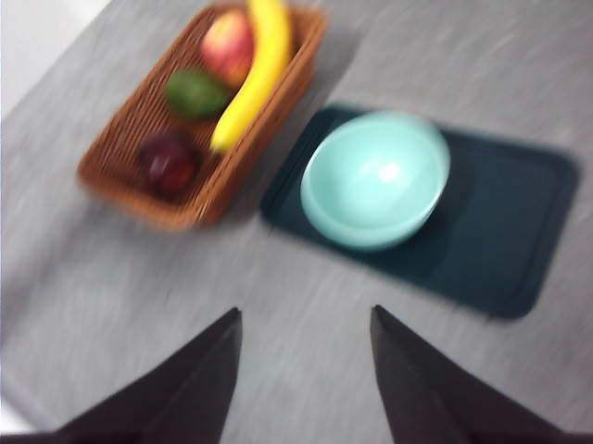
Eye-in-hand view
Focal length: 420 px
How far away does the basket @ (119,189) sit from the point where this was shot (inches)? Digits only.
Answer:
17.9
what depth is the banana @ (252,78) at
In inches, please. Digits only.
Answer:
18.2
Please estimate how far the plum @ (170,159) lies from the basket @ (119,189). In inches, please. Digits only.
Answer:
2.6
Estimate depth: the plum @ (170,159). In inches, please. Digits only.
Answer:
17.4
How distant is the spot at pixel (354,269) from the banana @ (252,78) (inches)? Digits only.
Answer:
9.5
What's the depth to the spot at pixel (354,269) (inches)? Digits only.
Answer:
15.1
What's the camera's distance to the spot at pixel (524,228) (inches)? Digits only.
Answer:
13.8
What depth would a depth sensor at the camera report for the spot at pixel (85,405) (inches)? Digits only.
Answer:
15.6
